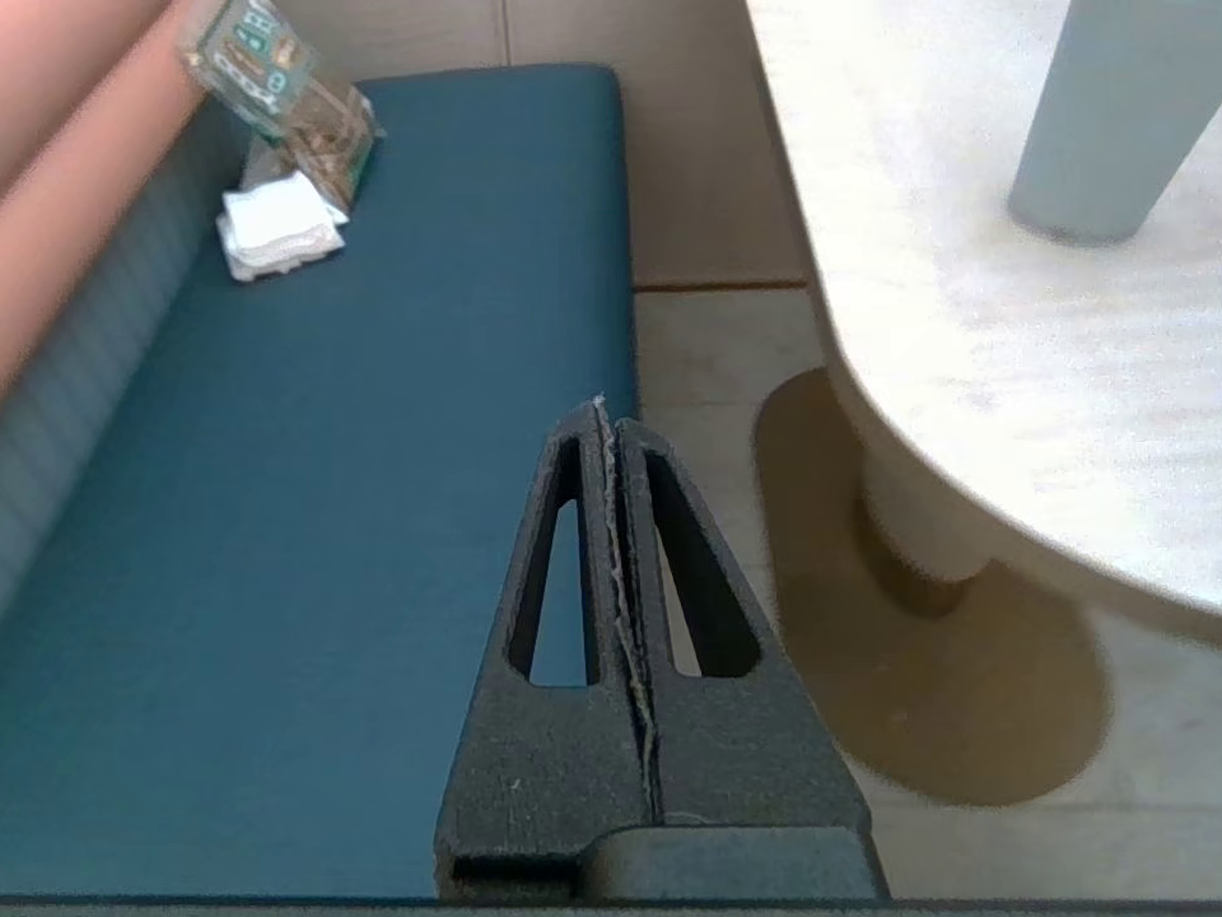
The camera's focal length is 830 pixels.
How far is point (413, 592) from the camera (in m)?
0.647
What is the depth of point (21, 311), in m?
0.627
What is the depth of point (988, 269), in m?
0.389
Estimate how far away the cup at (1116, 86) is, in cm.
36.3
